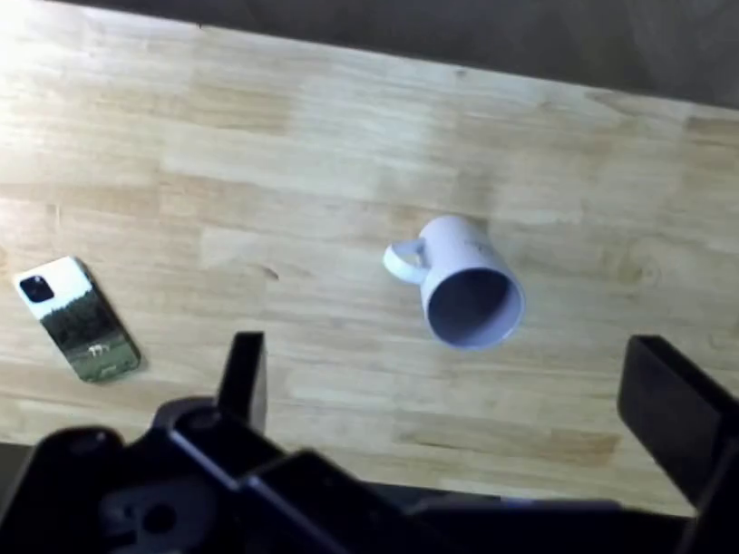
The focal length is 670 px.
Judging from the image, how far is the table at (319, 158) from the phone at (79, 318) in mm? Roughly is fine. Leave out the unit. 309
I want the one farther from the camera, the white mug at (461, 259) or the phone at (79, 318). phone
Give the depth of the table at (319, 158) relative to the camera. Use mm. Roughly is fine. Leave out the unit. 628
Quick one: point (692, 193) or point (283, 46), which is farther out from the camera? point (692, 193)
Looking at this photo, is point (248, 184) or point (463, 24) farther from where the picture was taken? point (463, 24)
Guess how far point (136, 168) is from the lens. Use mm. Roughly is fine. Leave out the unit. 620
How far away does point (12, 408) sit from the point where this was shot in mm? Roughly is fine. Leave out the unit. 749
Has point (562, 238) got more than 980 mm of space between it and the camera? no
